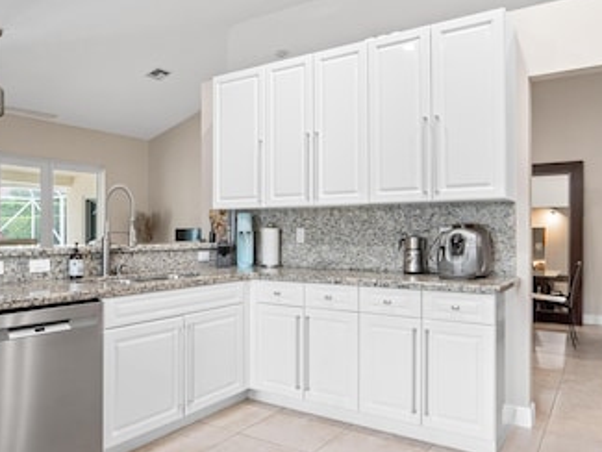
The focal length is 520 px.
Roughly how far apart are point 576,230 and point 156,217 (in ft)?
22.8

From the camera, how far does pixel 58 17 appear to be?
15.5 ft

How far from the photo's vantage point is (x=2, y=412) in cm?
213

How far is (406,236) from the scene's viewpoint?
355cm

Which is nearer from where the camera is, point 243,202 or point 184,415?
point 184,415

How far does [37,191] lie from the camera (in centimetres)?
811

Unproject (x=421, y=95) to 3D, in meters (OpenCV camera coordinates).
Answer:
(0.72, -0.78, 3.11)

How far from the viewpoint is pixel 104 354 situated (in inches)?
100

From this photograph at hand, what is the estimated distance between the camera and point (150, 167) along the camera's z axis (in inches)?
382

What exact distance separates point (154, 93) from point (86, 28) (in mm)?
2653

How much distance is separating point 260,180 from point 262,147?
0.80ft

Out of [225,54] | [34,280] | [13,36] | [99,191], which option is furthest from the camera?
[99,191]

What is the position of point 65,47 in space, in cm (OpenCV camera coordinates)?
(-267, -202, 585)

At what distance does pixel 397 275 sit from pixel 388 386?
713mm

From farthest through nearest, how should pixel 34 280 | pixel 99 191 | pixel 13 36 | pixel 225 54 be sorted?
1. pixel 99 191
2. pixel 225 54
3. pixel 13 36
4. pixel 34 280

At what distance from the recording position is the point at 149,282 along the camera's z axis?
9.19 feet

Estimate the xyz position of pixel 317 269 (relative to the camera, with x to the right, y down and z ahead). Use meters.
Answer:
(0.12, 0.32, 3.86)

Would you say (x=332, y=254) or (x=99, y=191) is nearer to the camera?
(x=332, y=254)

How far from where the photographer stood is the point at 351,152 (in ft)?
11.2

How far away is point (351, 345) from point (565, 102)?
5243 mm

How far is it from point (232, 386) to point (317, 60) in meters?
2.25

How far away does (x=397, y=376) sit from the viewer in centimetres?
296

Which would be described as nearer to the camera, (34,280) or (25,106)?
(34,280)
